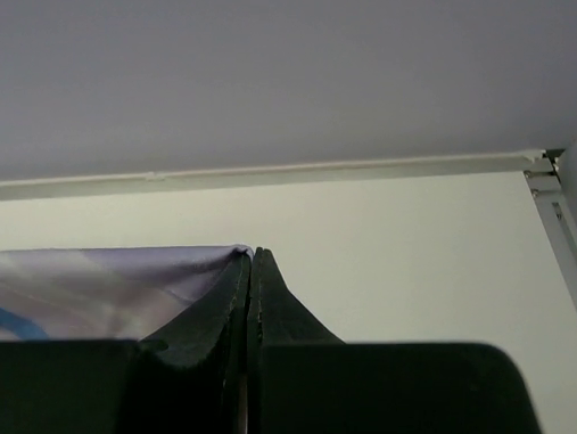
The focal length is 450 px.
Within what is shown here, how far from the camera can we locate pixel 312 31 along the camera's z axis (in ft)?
1.406

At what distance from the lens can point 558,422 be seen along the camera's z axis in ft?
1.438

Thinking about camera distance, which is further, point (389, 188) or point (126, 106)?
point (389, 188)

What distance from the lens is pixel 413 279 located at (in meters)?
0.514

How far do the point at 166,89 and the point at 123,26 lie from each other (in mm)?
86

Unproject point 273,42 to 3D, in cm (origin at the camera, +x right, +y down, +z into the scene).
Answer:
(-1.5, -17.2, 43.8)

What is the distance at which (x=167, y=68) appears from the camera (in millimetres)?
460

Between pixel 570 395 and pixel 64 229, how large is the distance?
1.945 ft

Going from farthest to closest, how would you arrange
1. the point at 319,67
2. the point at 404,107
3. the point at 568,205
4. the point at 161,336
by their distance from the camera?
the point at 568,205 > the point at 404,107 > the point at 319,67 > the point at 161,336

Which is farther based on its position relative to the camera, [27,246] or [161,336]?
[27,246]

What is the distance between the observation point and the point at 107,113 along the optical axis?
51.3 centimetres

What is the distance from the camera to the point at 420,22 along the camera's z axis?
42.6cm

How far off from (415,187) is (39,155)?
1.609 feet

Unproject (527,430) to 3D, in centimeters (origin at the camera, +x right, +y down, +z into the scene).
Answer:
(1.6, 1.4, 3.2)

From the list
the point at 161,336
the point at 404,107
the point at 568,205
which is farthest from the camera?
the point at 568,205

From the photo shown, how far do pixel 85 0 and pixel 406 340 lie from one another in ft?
1.489

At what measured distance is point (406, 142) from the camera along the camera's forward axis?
1.920 ft

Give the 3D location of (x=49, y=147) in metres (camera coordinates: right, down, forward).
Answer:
(-0.307, -0.089, 0.559)

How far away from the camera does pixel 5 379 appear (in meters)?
0.032

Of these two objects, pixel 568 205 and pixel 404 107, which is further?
pixel 568 205

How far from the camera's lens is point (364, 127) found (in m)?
0.555

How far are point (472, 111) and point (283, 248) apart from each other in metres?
0.279

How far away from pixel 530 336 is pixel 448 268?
105mm
